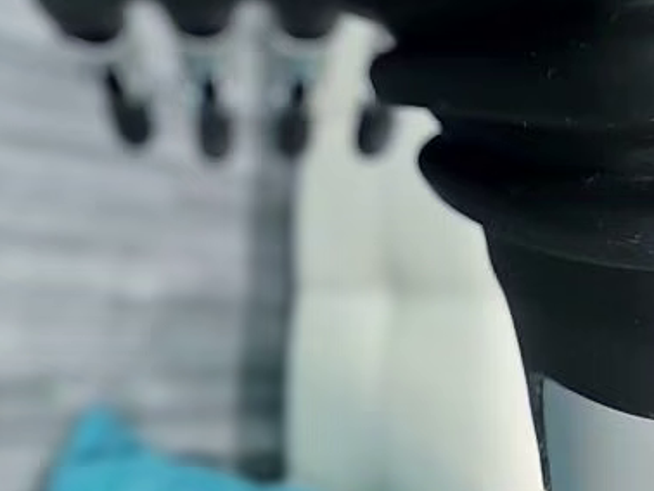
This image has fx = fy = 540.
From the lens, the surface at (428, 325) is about 47.2 cm away.
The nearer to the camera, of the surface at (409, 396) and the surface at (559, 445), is the surface at (559, 445).
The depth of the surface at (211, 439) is 61.7 cm.
